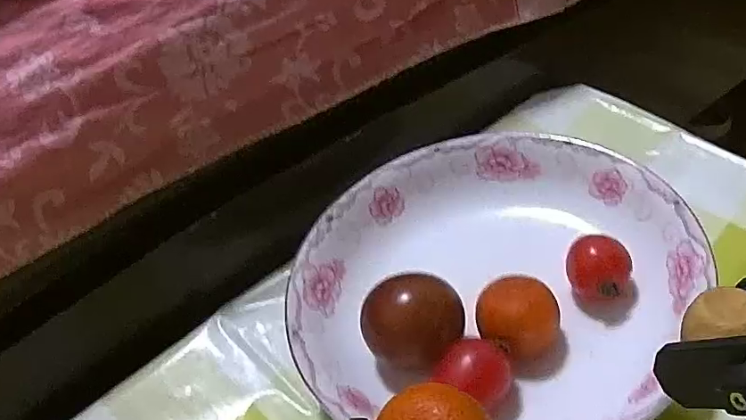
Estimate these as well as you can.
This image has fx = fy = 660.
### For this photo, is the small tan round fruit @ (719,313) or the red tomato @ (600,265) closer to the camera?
small tan round fruit

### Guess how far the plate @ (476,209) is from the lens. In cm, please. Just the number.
33.3

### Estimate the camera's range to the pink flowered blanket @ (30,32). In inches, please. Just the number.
9.4

